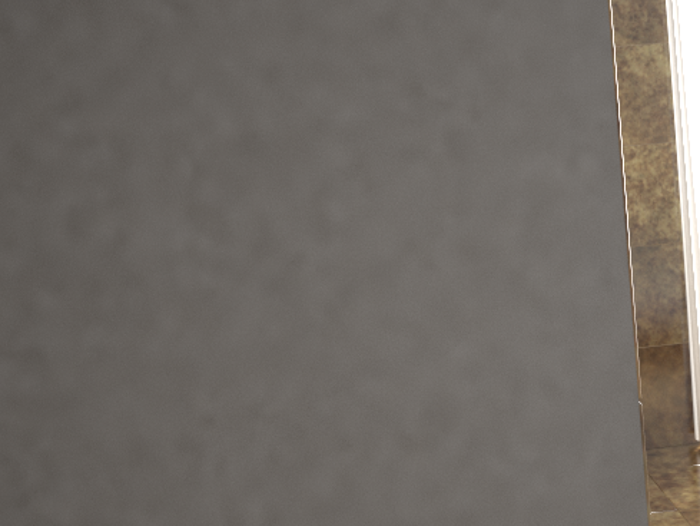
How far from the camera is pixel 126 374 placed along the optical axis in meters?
0.53

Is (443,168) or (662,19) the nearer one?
(443,168)

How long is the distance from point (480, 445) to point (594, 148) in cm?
13

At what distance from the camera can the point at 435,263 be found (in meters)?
0.53

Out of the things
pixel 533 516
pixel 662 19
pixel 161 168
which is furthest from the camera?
pixel 662 19

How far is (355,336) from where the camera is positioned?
1.74 feet

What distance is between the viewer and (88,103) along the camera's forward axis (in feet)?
1.66

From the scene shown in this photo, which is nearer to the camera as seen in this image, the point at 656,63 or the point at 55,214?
the point at 55,214

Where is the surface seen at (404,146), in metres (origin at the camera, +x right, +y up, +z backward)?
(0.02, 0.05, -0.52)

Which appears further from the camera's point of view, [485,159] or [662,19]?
[662,19]

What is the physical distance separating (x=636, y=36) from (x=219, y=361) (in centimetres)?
404

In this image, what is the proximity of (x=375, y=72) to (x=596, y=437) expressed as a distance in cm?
18

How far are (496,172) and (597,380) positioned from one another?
3.8 inches

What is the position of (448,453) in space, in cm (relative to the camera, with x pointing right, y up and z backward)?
(4, -8, -54)

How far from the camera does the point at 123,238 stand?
1.70 feet

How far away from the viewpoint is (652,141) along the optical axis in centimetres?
441

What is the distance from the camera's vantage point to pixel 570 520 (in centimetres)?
55

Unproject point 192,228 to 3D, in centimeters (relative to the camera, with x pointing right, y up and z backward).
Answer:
(-6, 1, -52)

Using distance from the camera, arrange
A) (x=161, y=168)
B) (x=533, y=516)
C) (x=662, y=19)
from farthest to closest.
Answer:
(x=662, y=19) → (x=533, y=516) → (x=161, y=168)

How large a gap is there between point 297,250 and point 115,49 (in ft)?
0.36

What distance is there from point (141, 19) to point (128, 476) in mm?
183

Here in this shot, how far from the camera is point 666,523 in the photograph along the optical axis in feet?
13.1

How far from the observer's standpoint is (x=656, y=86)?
4378 mm
